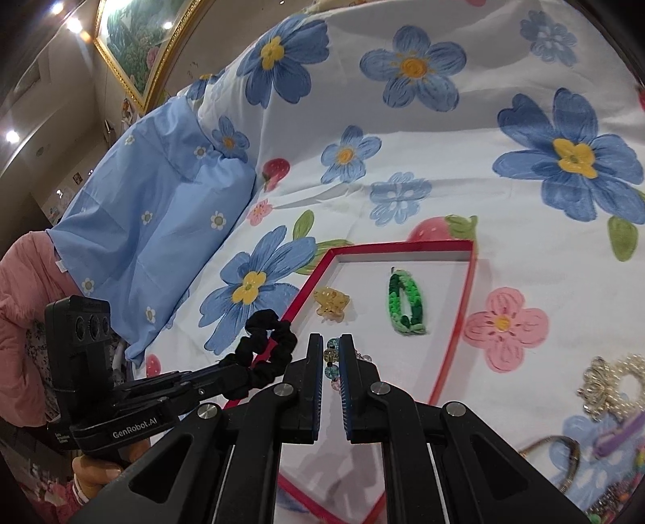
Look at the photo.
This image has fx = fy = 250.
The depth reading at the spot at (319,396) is 82 millimeters.
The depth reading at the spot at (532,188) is 224 millimeters.
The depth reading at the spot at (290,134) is 514 millimeters.
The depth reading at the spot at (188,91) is 640 millimeters.
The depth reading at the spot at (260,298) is 413 millimeters.
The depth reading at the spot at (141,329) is 543 millimeters.
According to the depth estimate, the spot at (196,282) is 584 millimeters from the camera.
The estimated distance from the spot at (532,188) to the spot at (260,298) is 451 millimeters.
